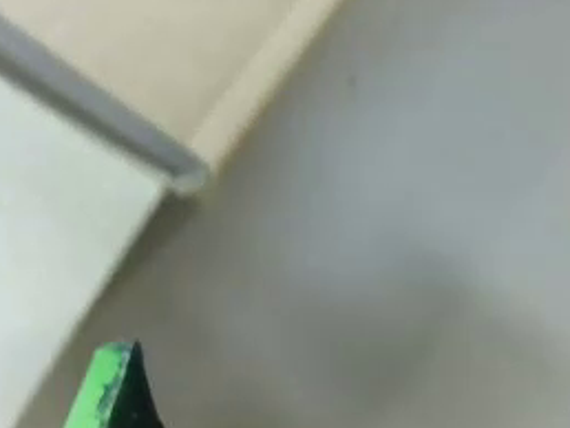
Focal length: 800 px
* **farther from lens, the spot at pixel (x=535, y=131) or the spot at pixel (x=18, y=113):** spot at pixel (x=535, y=131)
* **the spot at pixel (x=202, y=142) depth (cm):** 13.5
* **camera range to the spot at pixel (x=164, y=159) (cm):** 14.0
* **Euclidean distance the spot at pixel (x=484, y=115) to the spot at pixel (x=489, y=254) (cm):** 4.5
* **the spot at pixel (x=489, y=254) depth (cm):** 25.1
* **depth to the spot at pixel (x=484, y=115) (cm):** 25.1
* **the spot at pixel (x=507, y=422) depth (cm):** 25.0
